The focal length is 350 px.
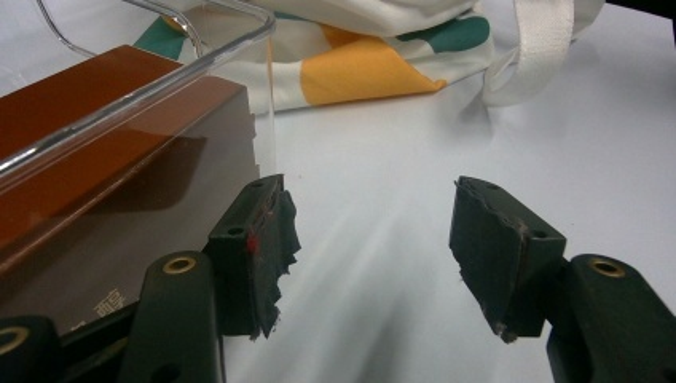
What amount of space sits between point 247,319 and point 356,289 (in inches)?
2.62

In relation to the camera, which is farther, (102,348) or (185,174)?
(185,174)

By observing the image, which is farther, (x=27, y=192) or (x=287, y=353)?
(x=287, y=353)

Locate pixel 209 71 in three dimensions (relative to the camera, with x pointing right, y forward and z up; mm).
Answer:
(-25, 68, 24)

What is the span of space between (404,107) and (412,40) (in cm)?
4.6

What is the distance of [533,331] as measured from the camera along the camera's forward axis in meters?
0.074

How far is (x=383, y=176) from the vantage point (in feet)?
0.553

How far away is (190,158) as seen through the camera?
8.2cm

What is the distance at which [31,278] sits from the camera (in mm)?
63

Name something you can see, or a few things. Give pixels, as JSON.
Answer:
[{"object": "clear plastic tray", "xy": [198, 66]}]

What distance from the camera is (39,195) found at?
0.217 ft

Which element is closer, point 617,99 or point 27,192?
point 27,192

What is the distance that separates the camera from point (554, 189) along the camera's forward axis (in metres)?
0.174

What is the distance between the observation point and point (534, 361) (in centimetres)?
11.6

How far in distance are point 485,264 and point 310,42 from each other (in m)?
0.159

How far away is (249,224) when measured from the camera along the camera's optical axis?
0.219ft

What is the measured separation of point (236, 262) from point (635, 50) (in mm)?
397

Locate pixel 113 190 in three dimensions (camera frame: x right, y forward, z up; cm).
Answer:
(-4.8, 7.4, 0.0)
